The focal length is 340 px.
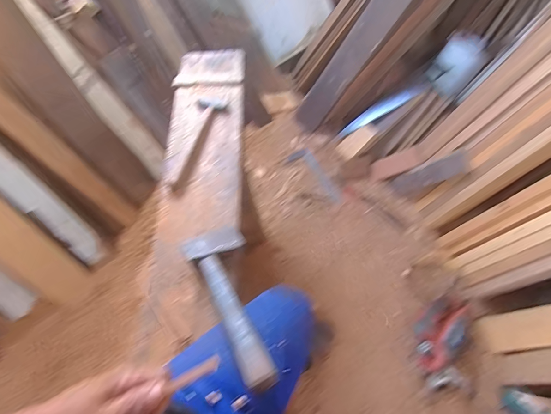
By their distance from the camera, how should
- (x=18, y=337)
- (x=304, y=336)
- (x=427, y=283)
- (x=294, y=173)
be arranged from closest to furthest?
(x=304, y=336) < (x=18, y=337) < (x=427, y=283) < (x=294, y=173)

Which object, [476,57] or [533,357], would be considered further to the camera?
[476,57]

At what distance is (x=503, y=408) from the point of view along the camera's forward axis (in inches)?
42.31

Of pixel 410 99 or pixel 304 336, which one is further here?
pixel 410 99

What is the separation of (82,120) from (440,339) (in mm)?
1280

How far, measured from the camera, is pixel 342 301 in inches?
49.75

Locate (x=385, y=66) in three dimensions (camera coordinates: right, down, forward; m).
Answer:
(0.450, -0.572, 1.390)

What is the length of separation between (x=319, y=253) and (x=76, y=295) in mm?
843

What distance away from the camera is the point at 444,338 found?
42.04 inches

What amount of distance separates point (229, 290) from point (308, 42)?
143.1 cm

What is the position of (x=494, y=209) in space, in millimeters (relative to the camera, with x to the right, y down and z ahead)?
(729, 7, 1134)

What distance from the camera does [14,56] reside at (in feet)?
2.772

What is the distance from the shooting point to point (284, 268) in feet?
4.311

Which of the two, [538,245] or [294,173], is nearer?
[538,245]

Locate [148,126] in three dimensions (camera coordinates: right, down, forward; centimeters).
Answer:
(-46.5, -29.3, 124.4)

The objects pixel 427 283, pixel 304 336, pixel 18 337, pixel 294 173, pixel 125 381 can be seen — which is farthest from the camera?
pixel 294 173

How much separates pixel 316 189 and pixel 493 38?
93.9cm

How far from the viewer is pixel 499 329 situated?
3.722 ft

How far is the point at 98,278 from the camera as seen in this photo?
1.073 metres

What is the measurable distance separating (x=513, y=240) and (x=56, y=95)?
1.412m

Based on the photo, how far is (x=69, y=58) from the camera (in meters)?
0.994

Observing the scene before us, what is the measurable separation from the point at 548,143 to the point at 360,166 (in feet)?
2.184

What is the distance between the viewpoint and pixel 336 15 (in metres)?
1.499
